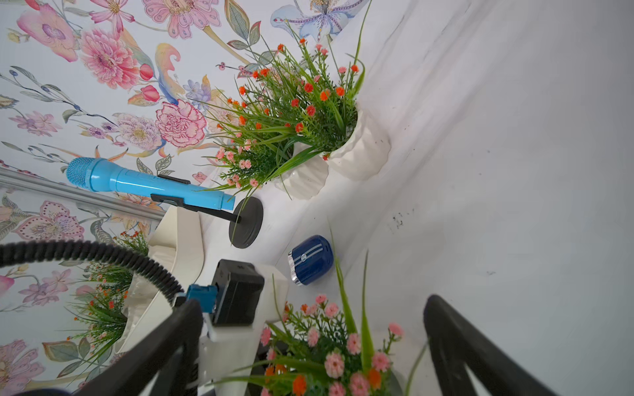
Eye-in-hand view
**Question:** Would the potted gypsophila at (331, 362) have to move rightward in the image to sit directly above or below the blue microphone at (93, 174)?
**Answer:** No

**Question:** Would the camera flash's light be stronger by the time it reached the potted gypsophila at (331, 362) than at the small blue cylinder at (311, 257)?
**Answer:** Yes

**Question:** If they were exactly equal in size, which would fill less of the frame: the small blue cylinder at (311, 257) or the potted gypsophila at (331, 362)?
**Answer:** The small blue cylinder

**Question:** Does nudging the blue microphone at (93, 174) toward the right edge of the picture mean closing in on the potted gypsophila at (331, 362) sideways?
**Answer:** Yes

